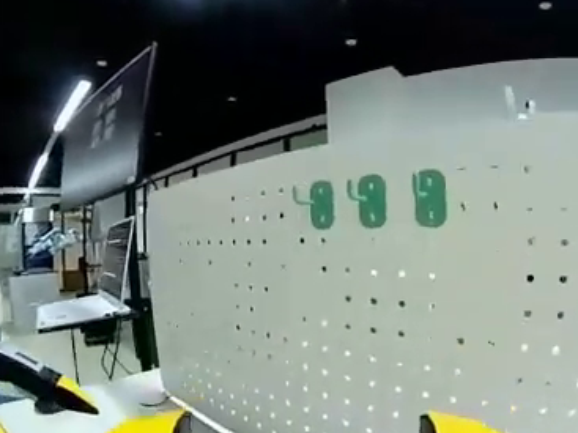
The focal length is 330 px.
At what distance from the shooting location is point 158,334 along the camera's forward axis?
0.54m

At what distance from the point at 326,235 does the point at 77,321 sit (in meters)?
0.70

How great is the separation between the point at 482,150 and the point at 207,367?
43.0 cm

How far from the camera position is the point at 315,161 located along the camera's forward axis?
1.036 feet

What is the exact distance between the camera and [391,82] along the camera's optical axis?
2754mm

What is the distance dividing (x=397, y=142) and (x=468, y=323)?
0.507ft

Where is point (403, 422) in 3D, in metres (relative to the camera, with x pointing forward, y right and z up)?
(0.240, 0.102, -0.179)

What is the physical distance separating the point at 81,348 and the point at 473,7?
4.45 metres

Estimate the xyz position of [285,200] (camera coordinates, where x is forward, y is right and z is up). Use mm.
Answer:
(338, -3, 16)

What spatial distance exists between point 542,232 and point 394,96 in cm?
286.9

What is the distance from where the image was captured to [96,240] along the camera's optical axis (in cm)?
346.7

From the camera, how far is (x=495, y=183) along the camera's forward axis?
0.684ft

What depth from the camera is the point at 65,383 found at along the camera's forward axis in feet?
0.75

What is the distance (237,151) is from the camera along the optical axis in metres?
4.42

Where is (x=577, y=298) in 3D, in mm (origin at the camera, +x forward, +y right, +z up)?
(161, 199, -48)

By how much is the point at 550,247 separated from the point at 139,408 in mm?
614

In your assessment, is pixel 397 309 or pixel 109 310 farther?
pixel 109 310

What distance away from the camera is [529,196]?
191 mm

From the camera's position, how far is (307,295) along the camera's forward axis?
317 millimetres

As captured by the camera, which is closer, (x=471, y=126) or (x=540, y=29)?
(x=471, y=126)

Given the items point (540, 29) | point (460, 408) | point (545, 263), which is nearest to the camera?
point (545, 263)

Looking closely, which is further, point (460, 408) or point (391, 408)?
point (391, 408)

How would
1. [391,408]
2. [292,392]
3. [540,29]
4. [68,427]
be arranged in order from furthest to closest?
[540,29] → [68,427] → [292,392] → [391,408]
